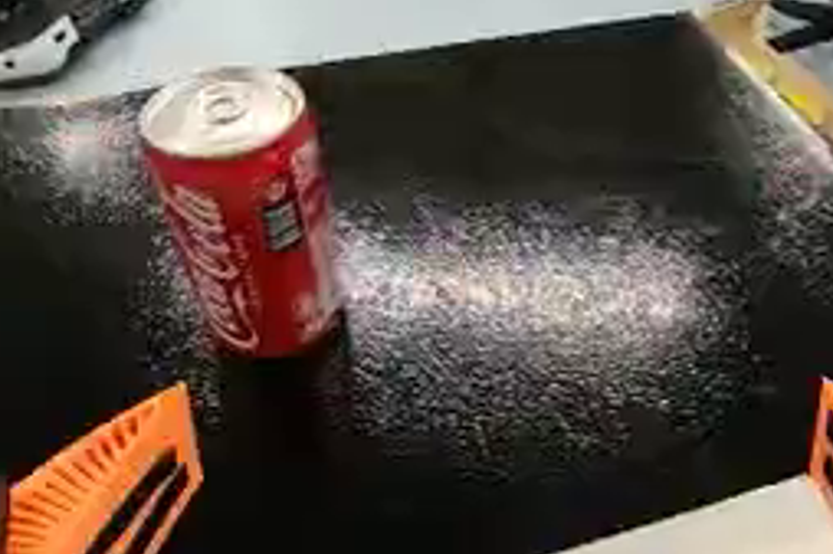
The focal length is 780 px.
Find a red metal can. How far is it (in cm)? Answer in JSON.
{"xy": [254, 224], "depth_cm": 26.8}
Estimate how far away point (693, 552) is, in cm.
26.0
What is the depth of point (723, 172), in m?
0.42
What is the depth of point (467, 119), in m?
0.45
